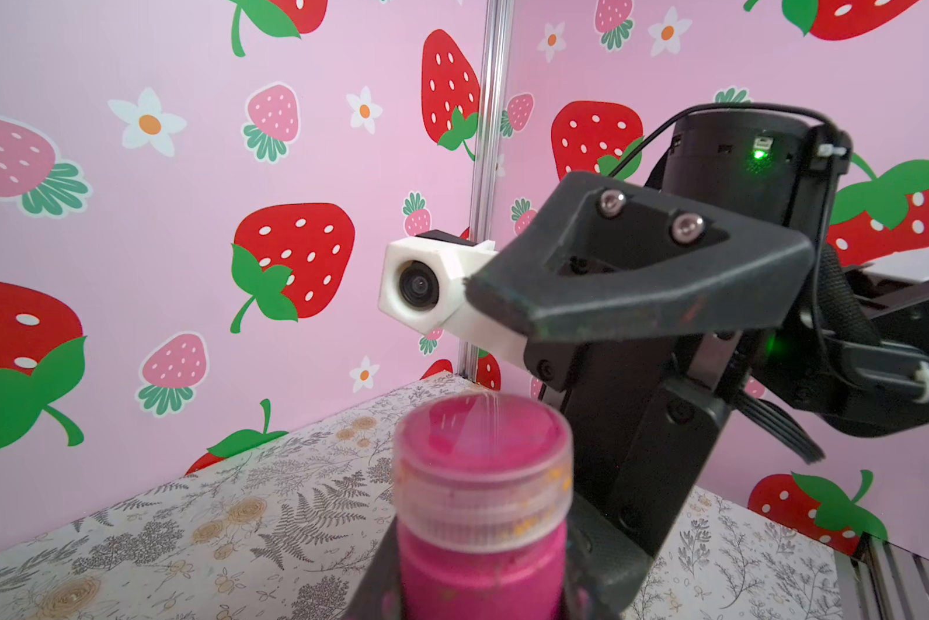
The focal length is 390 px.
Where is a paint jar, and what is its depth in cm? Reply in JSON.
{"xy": [501, 487], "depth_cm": 6.4}
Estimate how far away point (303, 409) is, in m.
0.661
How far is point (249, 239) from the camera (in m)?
0.541
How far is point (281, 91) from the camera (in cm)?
52.8
